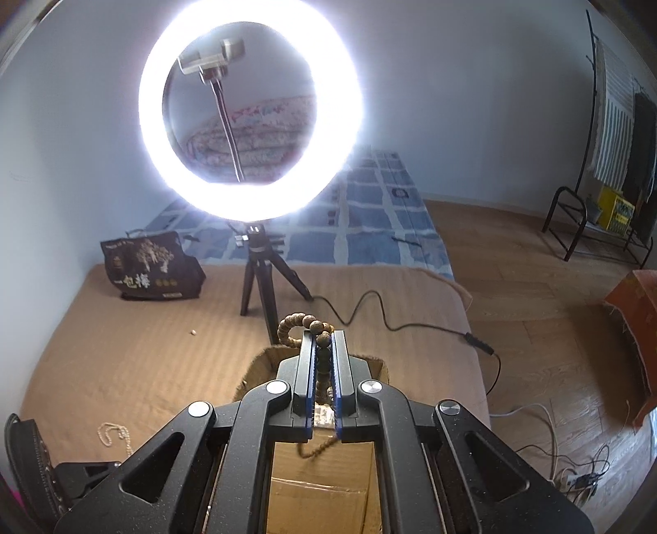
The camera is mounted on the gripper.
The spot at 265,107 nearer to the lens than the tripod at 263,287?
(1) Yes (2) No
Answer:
2
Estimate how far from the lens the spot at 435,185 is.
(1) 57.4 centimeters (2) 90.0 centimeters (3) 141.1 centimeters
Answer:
3
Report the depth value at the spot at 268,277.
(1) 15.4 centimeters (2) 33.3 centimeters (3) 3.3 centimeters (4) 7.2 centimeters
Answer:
2
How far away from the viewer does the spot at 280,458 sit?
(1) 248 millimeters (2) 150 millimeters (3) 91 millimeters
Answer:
1
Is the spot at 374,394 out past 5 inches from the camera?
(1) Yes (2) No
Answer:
2
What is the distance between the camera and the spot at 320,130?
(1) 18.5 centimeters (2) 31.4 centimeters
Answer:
1
